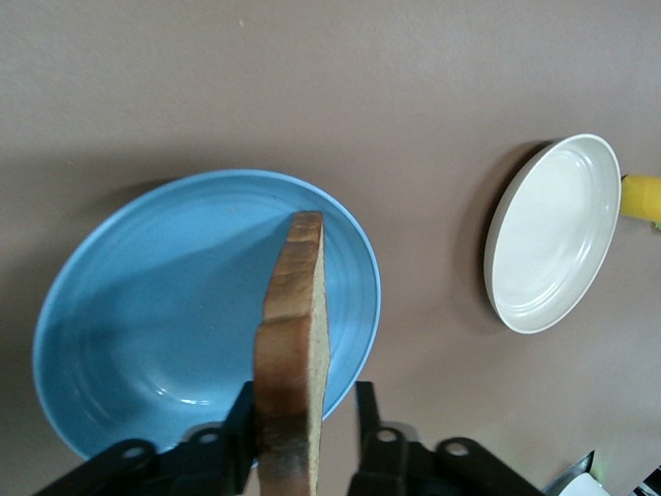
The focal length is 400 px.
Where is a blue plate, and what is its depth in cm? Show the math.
Location: (150, 317)
Edge pixels: (35, 343), (377, 271)
Size in the image = √((377 - 35)² + (343 - 271)²) = 349 px
True size ≈ 19.5 cm
Distance = focal length · true size / size in the image = 400 · 19.5 / 349 = 22.3 cm
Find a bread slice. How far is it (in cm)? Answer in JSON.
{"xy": [292, 346], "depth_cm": 12.4}
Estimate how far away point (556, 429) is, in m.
0.579
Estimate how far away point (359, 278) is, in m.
0.284
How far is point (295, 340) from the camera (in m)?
0.125
